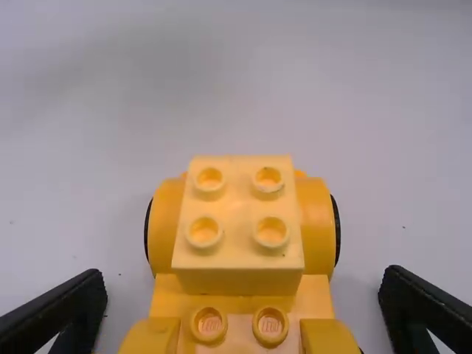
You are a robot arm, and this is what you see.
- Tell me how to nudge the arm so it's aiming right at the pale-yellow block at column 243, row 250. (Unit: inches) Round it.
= left: 0, up: 1
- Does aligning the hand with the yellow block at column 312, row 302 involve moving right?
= Yep
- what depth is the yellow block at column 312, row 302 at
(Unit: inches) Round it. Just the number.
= 3
